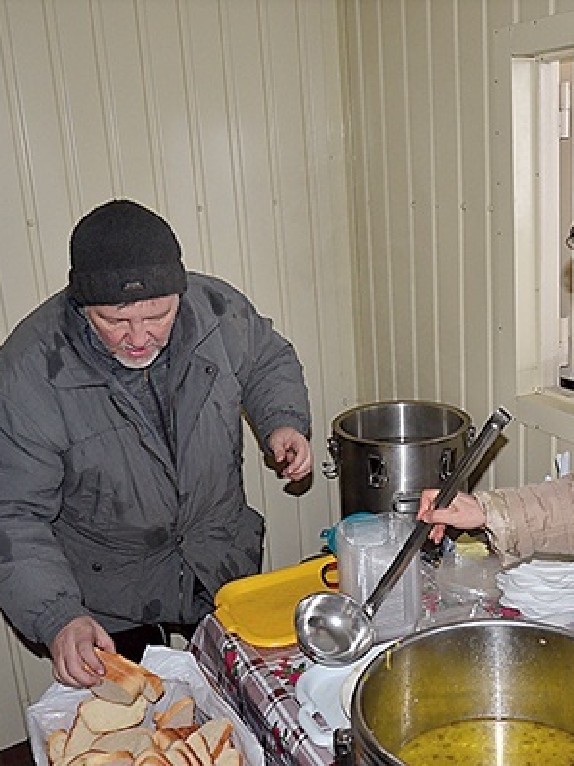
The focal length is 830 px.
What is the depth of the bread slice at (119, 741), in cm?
134.5
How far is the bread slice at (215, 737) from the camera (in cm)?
130.0
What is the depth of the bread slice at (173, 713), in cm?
141.0
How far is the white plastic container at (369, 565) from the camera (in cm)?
150.2
